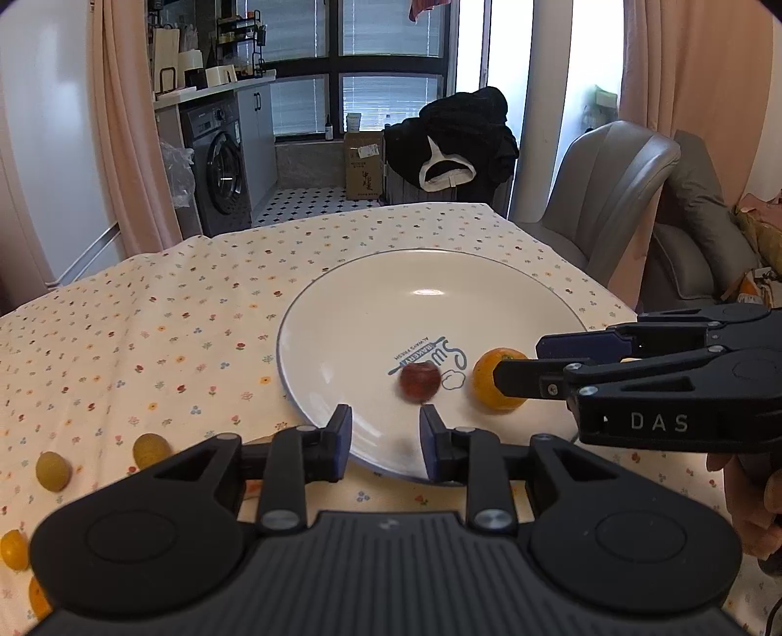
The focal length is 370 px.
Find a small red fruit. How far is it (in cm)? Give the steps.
Pixel: (418, 382)
Edge pixels: (398, 385), (441, 381)
Size in the image = √((441 − 398)² + (385 − 381)²) = 43 px
Real size ≈ 2.6 cm
Depth = focal length × real size / size in the image = 370 × 2.6 / 43 = 22.4 cm
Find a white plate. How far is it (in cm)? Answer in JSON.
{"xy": [343, 312], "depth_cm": 26.4}
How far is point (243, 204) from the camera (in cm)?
185.8
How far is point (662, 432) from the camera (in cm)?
8.7
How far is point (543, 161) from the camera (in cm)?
106.2
